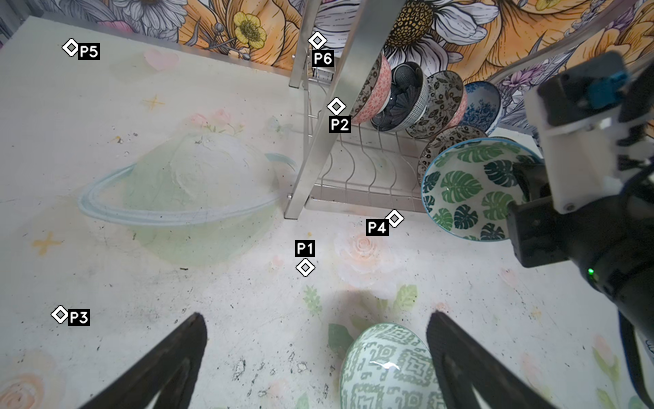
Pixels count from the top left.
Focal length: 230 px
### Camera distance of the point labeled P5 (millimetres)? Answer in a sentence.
From the lens, the point labeled P5 is about 358 millimeters away.

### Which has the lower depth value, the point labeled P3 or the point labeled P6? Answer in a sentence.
Between the point labeled P3 and the point labeled P6, the lens is nearest to the point labeled P3.

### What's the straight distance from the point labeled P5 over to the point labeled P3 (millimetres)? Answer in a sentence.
The actual distance between the point labeled P5 and the point labeled P3 is close to 376 millimeters.

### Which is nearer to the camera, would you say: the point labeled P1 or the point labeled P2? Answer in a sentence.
Between the point labeled P1 and the point labeled P2, the lens is nearest to the point labeled P2.

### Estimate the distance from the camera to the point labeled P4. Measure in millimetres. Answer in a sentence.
The point labeled P4 lies at roughly 397 millimeters from the camera.

